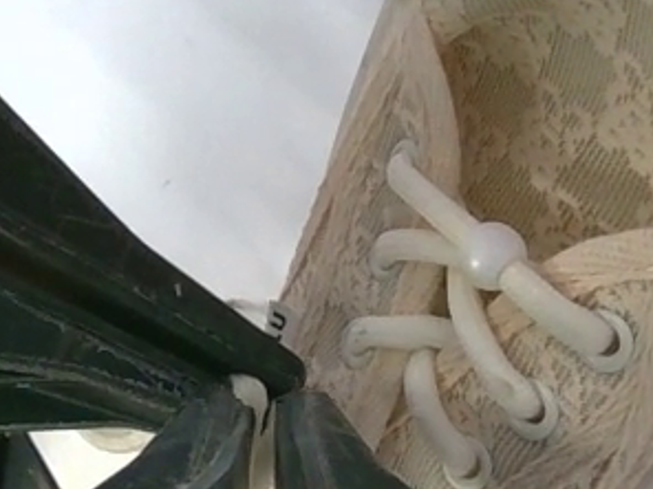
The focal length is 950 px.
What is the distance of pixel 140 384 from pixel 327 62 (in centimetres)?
13.1

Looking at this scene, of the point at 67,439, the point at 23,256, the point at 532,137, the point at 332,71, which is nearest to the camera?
the point at 23,256

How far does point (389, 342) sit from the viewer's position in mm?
154

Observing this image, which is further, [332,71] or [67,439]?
[67,439]

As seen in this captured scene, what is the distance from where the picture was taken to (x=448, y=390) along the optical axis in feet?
0.491

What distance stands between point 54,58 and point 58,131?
0.099 feet

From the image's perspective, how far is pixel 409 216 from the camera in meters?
0.155

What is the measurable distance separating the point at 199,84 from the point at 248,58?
31 millimetres

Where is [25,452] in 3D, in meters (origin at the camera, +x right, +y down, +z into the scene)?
(-0.159, 0.110, 0.490)

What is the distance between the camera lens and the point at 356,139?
6.73 inches

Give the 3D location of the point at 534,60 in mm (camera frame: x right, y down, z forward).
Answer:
(33, -29, 156)

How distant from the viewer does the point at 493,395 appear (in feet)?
0.460

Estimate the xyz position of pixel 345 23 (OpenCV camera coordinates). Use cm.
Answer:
(0.4, -5.6, 24.4)

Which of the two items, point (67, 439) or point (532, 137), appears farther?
point (67, 439)

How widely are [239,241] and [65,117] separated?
0.137m

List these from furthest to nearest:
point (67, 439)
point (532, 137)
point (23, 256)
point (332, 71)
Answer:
point (67, 439) > point (332, 71) > point (532, 137) > point (23, 256)

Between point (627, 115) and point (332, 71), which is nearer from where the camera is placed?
point (627, 115)

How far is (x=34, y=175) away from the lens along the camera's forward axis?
13.5cm

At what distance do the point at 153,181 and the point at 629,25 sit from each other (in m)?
0.227

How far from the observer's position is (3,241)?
132 mm

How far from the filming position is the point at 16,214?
0.133m

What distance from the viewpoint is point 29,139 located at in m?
0.135

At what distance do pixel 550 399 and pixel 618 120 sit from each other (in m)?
0.043
